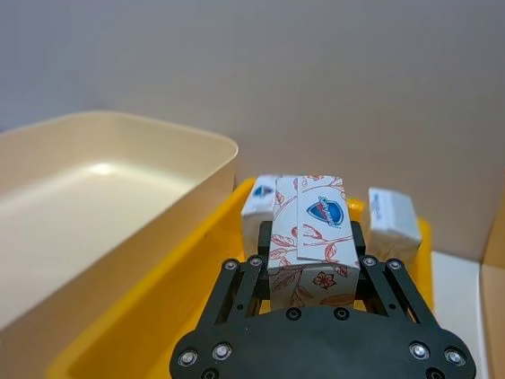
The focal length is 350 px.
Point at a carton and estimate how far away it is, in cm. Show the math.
Position in the image: (314, 268)
Opposite edges: (270, 243), (353, 240)
Size in the image = √((353 - 270)² + (243 - 240)²) = 83 px
Real size ≈ 3.4 cm
Distance = focal length · real size / size in the image = 350 · 3.4 / 83 = 14.3 cm
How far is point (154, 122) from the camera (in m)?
0.46
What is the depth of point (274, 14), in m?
0.36
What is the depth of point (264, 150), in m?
0.43
